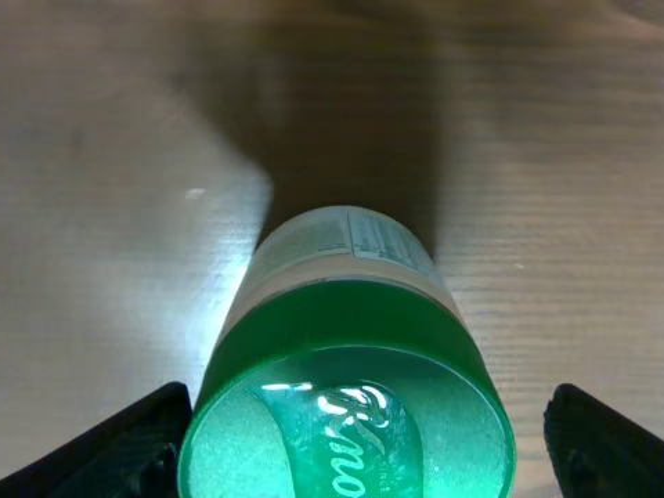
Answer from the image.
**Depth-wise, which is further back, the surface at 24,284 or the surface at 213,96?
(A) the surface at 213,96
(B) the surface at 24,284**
B

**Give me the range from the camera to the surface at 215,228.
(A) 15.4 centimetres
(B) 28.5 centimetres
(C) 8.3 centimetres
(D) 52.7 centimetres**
A

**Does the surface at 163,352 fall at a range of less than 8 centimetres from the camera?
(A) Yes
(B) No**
B

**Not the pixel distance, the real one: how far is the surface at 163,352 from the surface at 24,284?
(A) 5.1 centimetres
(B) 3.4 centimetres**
A

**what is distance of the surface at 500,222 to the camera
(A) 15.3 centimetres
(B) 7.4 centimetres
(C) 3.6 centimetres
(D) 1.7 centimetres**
A

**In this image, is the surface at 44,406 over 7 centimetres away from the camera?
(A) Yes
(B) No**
A

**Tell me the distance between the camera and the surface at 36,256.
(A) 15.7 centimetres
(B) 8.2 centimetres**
A

